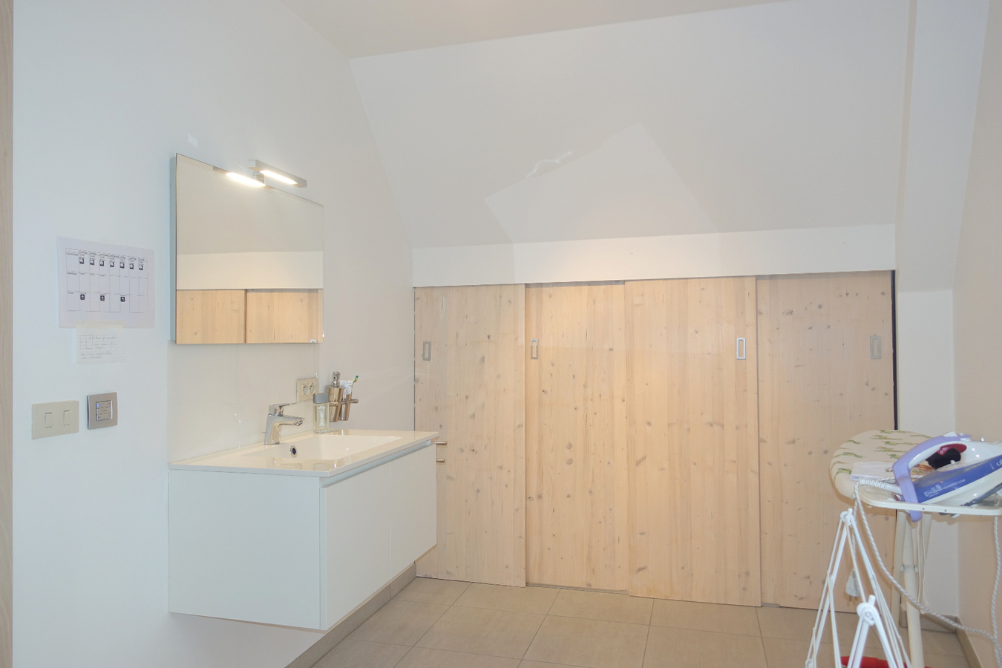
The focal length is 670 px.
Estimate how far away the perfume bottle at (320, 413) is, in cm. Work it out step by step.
Opposite edges: (320, 392), (322, 432)
True size ≈ 15.3 cm
Size in pixels = sqrt((322 - 320)^2 + (432 - 392)^2) = 40 px
Depth = focal length * true size / size in pixels = 670 * 15.3 / 40 = 256.3 cm
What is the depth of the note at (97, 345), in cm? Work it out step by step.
Opposite edges: (75, 342), (124, 342)
True size ≈ 12.3 cm
Size in pixels = 124 - 75 = 49 px
Depth = focal length * true size / size in pixels = 670 * 12.3 / 49 = 168.2 cm
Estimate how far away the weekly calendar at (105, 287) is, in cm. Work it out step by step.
Opposite edges: (58, 282), (154, 282)
True size ≈ 24.5 cm
Size in pixels = 154 - 58 = 96 px
Depth = focal length * true size / size in pixels = 670 * 24.5 / 96 = 171.0 cm
